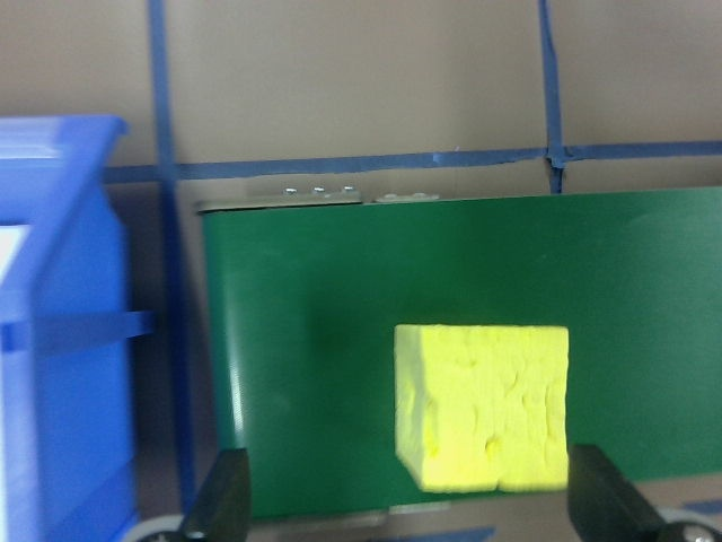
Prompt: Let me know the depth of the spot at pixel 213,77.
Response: 34.3 cm

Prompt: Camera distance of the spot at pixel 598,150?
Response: 36.3 cm

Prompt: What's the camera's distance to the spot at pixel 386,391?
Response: 26.9 cm

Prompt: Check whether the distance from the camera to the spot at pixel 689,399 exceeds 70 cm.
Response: no

